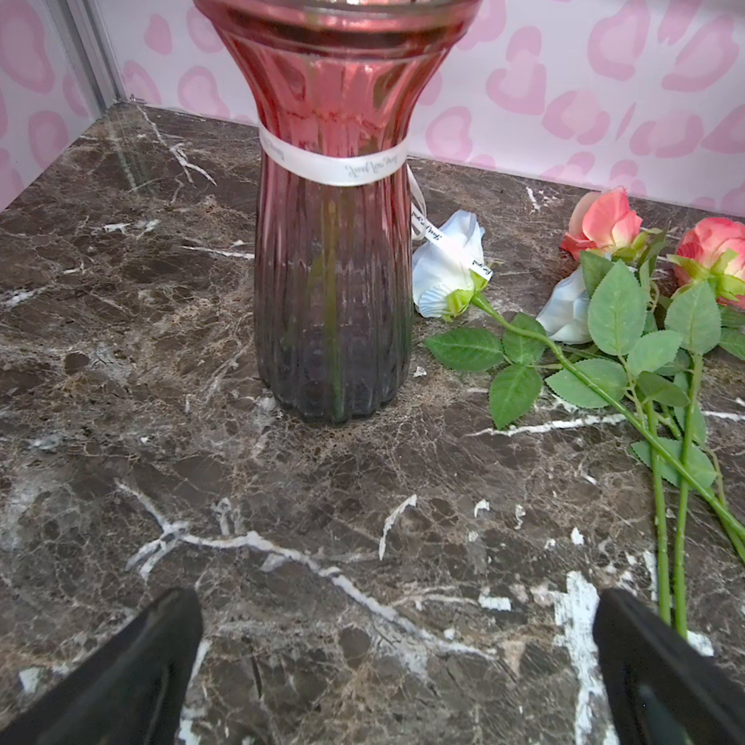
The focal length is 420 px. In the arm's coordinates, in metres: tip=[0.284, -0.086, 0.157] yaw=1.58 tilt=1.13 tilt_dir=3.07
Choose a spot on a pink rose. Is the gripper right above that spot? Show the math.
Pink rose: pixel (606, 227)
Where the gripper would land: (345, 668)
Error right in the image ≈ 0.207 m
Error up in the image ≈ 0.309 m
Image right, in the arm's axes = (cos(yaw), sin(yaw)) = (cos(1.58), sin(1.58)) = (-0.009, 1.000)
Image up, in the arm's axes = (-sin(yaw), cos(yaw)) = (-1.000, -0.009)
Move = error right * image right + error up * image up = 0.207 * (-0.009, 1.000) + 0.309 * (-1.000, -0.009) = (-0.311, 0.204) m
New position = tip + move = (0.284, -0.086) + (-0.311, 0.204) = (-0.027, 0.118) m
Length of the move = sqrt((-0.311)^2 + 0.204^2) = 0.372 m
Lined up (within 0.02 m)? 0.372 >= 0.02, so no
